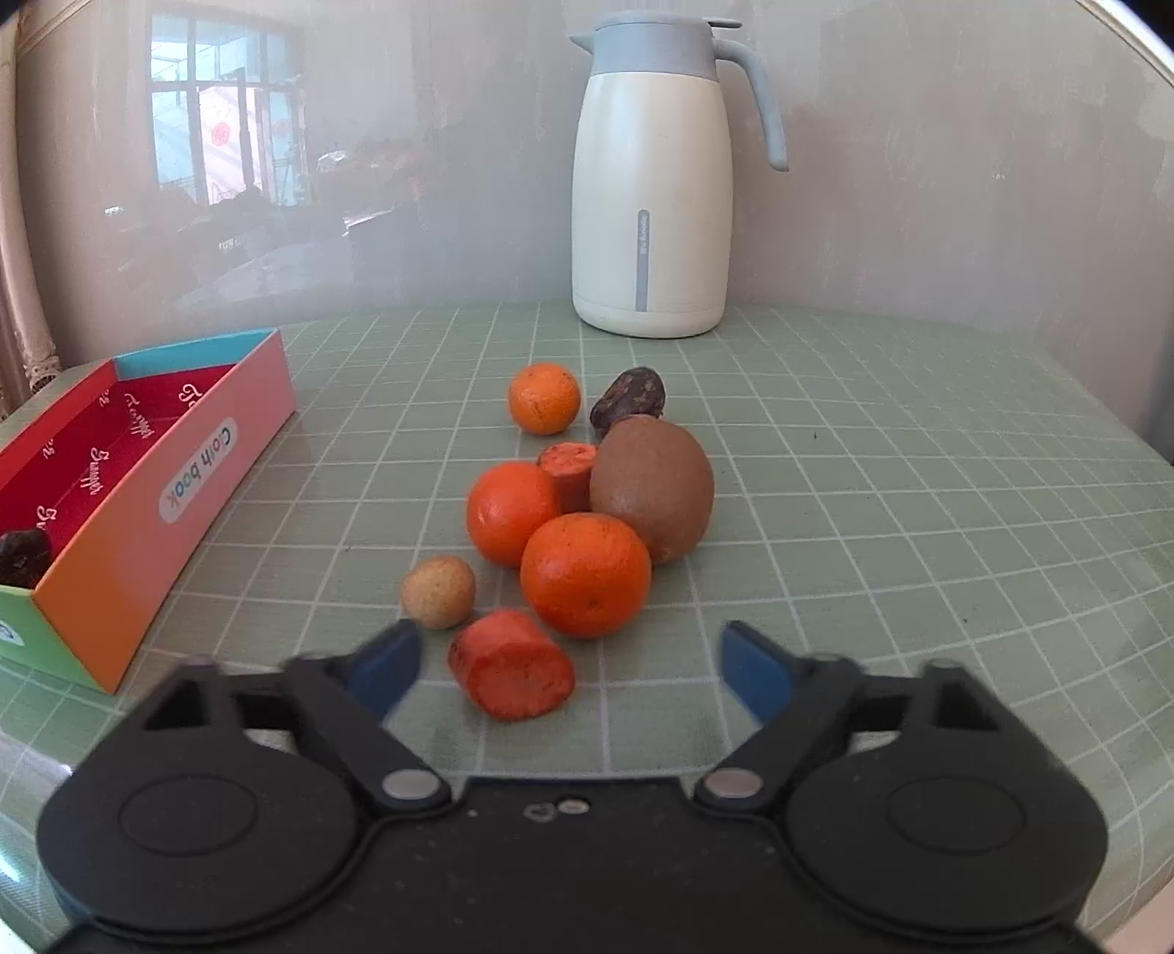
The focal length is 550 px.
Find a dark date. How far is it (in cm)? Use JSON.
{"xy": [628, 398], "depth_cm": 27.1}
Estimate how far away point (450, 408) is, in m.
0.33
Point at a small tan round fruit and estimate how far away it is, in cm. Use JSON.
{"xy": [437, 591], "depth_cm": 17.6}
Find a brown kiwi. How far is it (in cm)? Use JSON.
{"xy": [652, 487], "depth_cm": 19.4}
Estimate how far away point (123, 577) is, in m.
0.16
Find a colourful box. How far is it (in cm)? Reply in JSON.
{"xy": [158, 483], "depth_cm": 18.8}
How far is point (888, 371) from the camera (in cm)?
37.6
